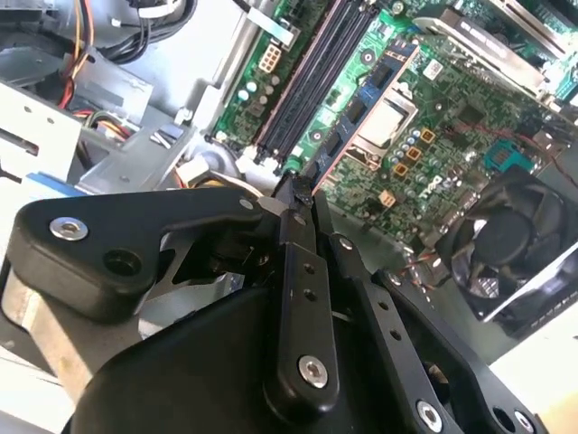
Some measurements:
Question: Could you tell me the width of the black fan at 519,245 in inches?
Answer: 3.6in

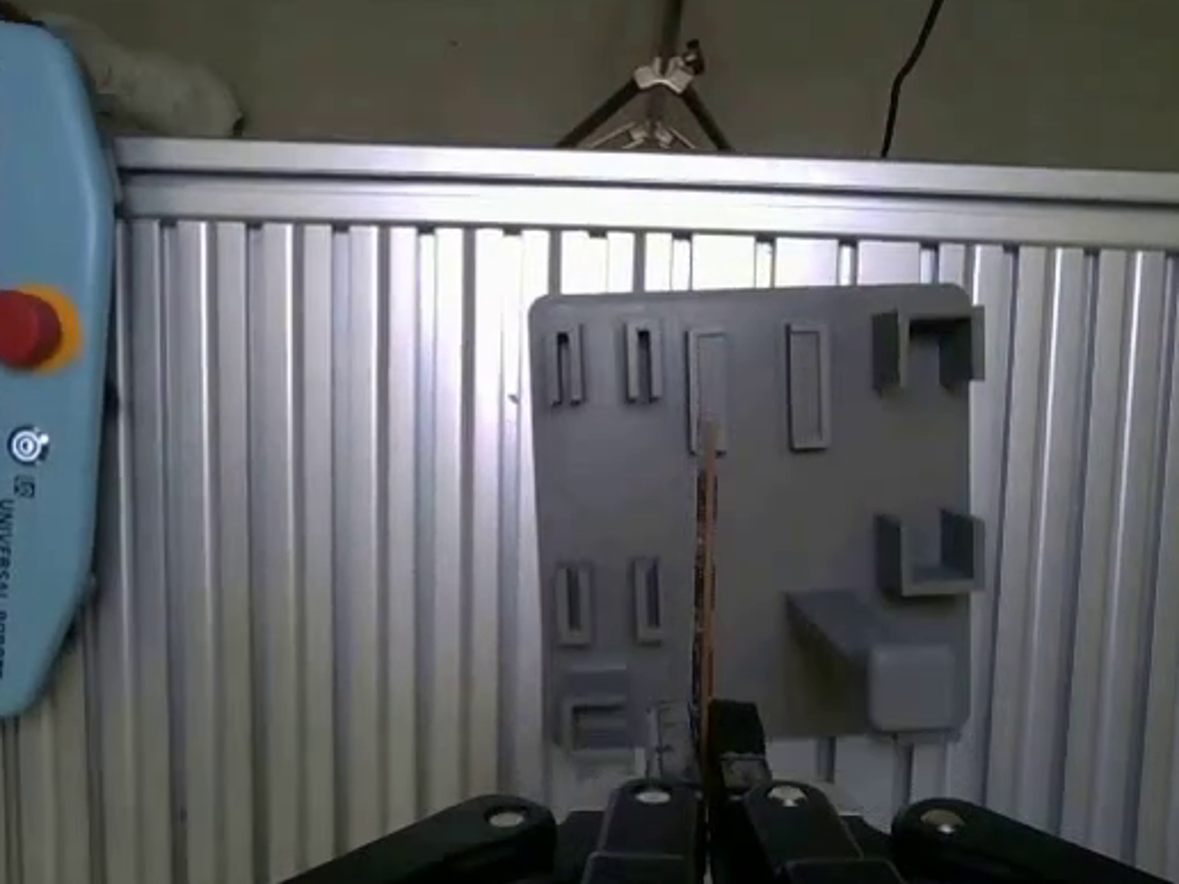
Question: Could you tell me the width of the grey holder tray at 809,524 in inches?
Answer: 7.9in

